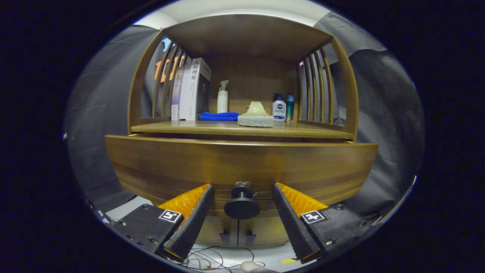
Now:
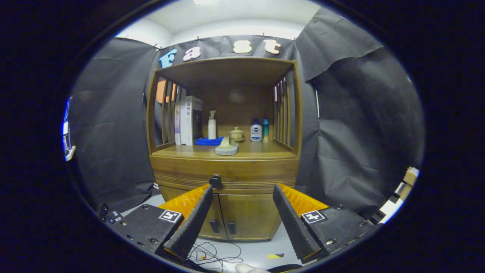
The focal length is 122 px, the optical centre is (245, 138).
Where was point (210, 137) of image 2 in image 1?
[219, 112]
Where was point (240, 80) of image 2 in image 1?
[263, 48]
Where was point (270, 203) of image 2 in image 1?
hidden
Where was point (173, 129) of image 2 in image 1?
[169, 101]
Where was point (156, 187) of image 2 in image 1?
hidden
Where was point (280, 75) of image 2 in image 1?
[312, 48]
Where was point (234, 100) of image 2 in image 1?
[251, 72]
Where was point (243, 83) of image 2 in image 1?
[265, 54]
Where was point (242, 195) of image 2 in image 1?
hidden
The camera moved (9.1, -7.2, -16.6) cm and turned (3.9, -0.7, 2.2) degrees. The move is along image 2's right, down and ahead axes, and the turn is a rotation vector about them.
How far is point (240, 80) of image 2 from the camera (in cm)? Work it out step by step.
In image 1: (263, 48)
Lens distortion: too large to triangulate
Depth by eye ≈ 57.3 cm
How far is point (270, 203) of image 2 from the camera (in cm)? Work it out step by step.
In image 1: hidden, so can't triangulate
Depth by eye ≈ 39.0 cm
